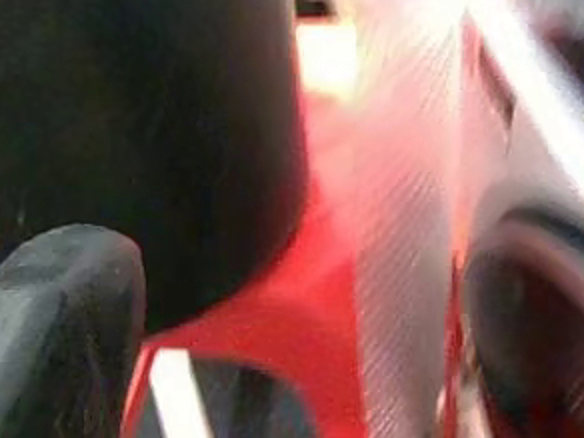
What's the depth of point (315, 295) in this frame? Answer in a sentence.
It's about 46.9 centimetres away.
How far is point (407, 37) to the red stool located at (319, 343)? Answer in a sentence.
I get 22.5 centimetres.
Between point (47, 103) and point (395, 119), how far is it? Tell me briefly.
About 14.1 centimetres apart.
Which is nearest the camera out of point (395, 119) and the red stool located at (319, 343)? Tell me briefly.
Should be point (395, 119).
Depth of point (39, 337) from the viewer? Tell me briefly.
Close to 6.9 centimetres.
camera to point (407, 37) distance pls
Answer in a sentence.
Its depth is about 30.6 centimetres.
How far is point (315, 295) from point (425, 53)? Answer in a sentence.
It's about 19.0 centimetres.
